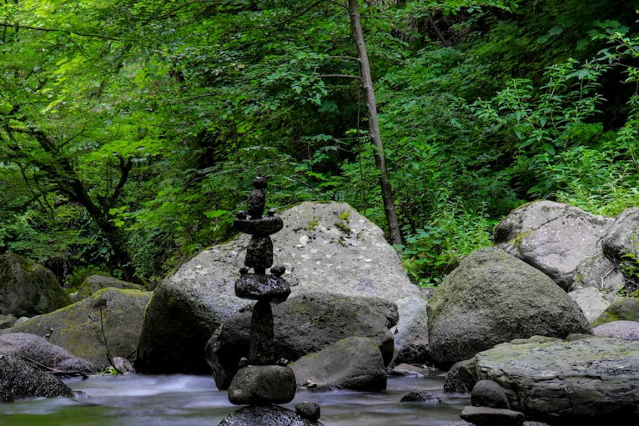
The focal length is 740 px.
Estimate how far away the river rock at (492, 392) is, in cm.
399.2
